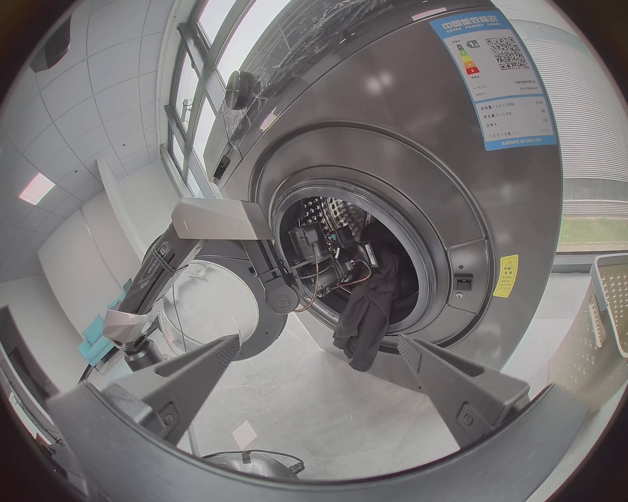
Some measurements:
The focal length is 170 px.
Q: What's the camera depth reading for the spot at pixel <365, 192>?
A: It's about 17.4 centimeters away.
Q: Next: the spot at pixel <164, 256> or the spot at pixel <388, 315>, which is closer to the camera?
A: I'd say the spot at pixel <164, 256>.
Q: Can you tell how far the spot at pixel <426, 180> is from the camera?
A: The depth is 12.8 centimeters.
Q: what depth is the spot at pixel <454, 338> at
A: 19.2 centimeters.
